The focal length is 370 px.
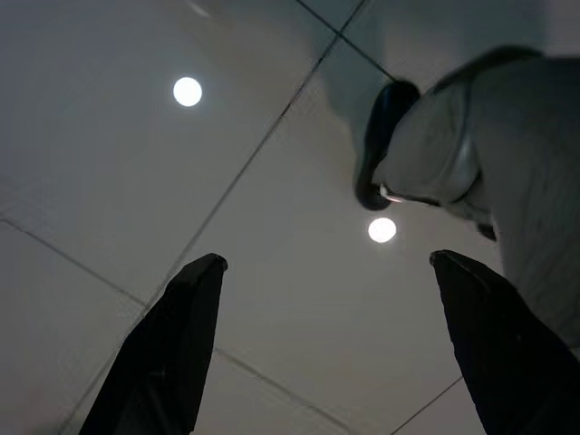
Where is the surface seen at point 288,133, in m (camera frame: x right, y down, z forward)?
(-0.007, -0.124, 0.556)

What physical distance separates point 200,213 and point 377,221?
0.935ft

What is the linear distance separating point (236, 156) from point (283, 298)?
252 mm

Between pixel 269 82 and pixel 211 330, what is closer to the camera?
pixel 211 330

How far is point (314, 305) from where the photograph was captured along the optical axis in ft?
2.093

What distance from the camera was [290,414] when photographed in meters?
0.693

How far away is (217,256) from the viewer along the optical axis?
106 mm

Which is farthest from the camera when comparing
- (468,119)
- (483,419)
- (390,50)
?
(390,50)

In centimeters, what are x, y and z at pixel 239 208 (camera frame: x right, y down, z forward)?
(-8.5, -1.1, 58.8)

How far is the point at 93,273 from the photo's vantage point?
62.4cm

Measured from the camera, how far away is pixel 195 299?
0.083 m

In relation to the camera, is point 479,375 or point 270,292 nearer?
point 479,375

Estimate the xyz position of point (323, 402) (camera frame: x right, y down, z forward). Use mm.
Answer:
(57, 352, 690)

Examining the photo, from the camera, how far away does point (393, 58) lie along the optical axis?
534 mm

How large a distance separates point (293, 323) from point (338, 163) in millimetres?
287

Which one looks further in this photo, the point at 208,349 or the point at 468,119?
the point at 468,119

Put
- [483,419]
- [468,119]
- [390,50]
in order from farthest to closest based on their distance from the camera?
[390,50]
[468,119]
[483,419]

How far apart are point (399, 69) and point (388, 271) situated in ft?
1.052

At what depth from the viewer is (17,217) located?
59.4 cm

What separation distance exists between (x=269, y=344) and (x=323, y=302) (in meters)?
0.125

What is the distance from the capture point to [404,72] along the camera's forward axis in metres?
0.539

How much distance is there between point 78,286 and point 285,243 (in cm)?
36.6

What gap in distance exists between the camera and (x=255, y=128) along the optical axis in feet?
1.813
